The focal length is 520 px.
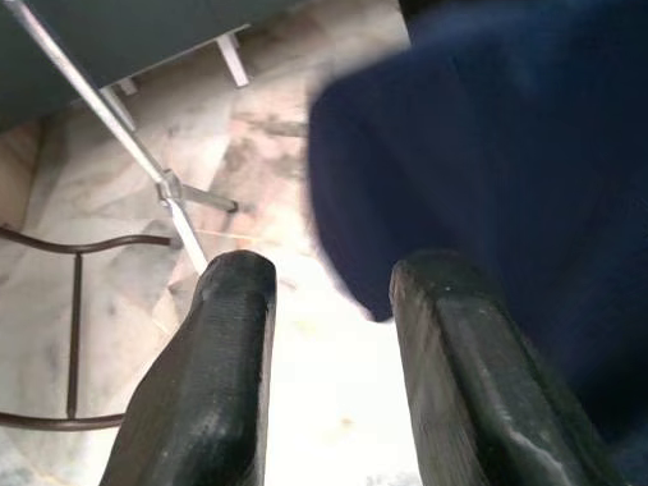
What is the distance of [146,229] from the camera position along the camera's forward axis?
4.040 ft

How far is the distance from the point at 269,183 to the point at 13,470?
30.22 inches

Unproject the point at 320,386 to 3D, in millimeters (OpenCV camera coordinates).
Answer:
(-7, 246, 884)

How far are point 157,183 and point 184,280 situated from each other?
1.006 feet

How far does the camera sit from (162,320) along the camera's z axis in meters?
1.037

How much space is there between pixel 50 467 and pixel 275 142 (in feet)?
2.781

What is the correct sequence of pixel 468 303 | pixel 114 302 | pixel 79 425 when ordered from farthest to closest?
1. pixel 114 302
2. pixel 79 425
3. pixel 468 303

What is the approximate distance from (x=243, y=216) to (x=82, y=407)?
1.671ft

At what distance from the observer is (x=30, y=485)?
0.889 m

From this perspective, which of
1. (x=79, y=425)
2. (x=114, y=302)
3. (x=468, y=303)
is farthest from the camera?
(x=114, y=302)

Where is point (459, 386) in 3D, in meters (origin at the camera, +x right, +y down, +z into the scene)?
(0.016, 0.017, 0.063)

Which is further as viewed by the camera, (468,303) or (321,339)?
(321,339)

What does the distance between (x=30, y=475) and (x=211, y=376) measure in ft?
3.495

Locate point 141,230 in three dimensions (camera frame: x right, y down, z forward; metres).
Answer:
(-0.445, -0.029, 1.233)

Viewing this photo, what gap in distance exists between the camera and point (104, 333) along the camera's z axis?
41.59 inches

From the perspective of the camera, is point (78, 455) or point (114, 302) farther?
point (114, 302)

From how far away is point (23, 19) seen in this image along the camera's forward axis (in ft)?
1.971

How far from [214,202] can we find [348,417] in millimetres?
513

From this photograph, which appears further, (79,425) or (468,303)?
(79,425)

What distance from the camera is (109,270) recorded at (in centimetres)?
116.8

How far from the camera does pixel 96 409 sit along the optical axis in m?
0.943

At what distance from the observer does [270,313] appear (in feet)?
0.280

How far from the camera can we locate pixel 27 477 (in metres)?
0.900
